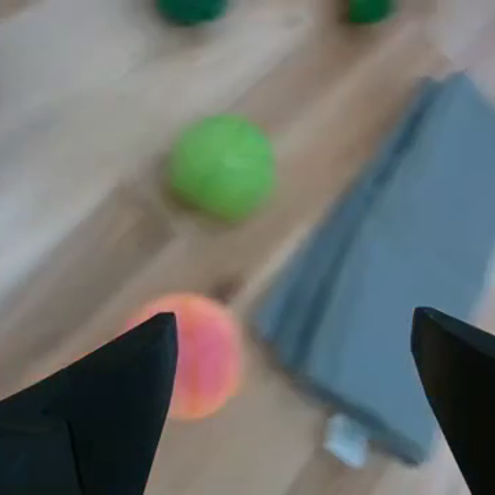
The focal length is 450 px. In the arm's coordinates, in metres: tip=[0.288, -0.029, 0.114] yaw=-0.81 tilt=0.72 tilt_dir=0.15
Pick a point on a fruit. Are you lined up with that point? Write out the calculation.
Fruit: pixel (193, 349)
Going straight down, the gripper lands at: (192, 338)
Error right in the picture ≈ 0.000 m
Error up in the picture ≈ -0.004 m
Picture right, in the arm's axes = (cos(yaw), sin(yaw)) = (cos(-0.81), sin(-0.81)) = (0.689, -0.724)
Picture up, in the arm's axes = (-sin(yaw), cos(yaw)) = (0.724, 0.689)
Move = error right * picture right + error up * picture up = 0.000 * (0.689, -0.724) + (-0.004) * (0.724, 0.689) = (-0.003, -0.003) m
New position = tip + move = (0.288, -0.029) + (-0.003, -0.003) = (0.285, -0.032) m
Distance to move = sqrt((-0.003)^2 + (-0.003)^2) = 0.004 m
Lined up (within 0.02 m)? 0.004 < 0.02, so yes
